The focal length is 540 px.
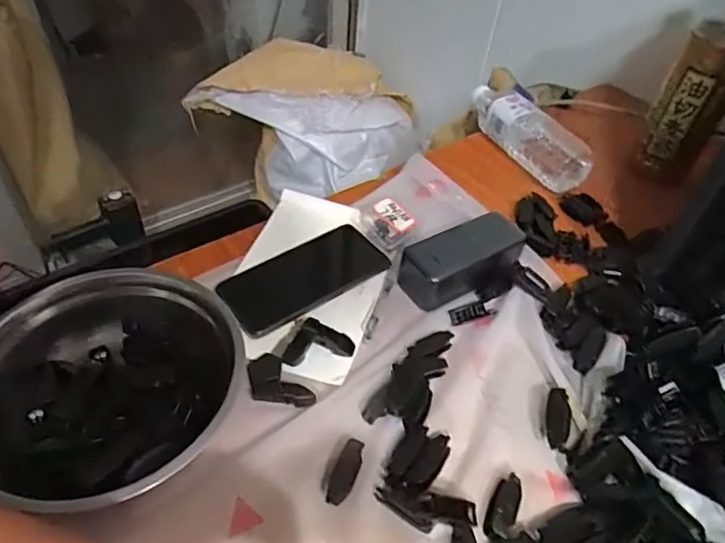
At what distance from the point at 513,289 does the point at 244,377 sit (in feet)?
0.91

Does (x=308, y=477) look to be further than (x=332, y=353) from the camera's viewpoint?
No

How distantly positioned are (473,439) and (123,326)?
319 millimetres

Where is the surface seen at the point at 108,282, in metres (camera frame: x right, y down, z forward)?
(-0.221, 0.010, 0.466)

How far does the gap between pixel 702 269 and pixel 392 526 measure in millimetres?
385

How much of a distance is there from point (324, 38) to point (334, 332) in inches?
37.31

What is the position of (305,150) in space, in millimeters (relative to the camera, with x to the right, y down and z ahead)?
(-125, -263, 1169)

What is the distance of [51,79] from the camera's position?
101.2 centimetres

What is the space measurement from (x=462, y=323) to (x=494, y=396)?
0.08 m

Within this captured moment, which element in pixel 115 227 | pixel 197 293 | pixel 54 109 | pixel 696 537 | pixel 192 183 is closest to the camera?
pixel 696 537

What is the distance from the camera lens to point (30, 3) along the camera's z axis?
1086 millimetres

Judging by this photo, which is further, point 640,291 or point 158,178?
point 158,178

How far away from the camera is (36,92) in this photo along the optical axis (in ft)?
3.33

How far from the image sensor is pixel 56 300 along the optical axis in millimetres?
451

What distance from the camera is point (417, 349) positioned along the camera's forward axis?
1.619 feet

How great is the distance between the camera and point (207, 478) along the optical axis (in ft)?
1.33

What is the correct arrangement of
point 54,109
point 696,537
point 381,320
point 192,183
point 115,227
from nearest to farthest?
point 696,537 → point 381,320 → point 54,109 → point 115,227 → point 192,183

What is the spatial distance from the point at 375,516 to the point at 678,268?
1.253ft

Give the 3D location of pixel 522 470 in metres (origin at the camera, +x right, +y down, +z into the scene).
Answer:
(0.128, 0.159, 0.432)

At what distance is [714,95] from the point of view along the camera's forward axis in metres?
0.62

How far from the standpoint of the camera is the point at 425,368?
1.573 feet

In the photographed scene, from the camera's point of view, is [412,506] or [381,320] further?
[381,320]

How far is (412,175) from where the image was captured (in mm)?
634
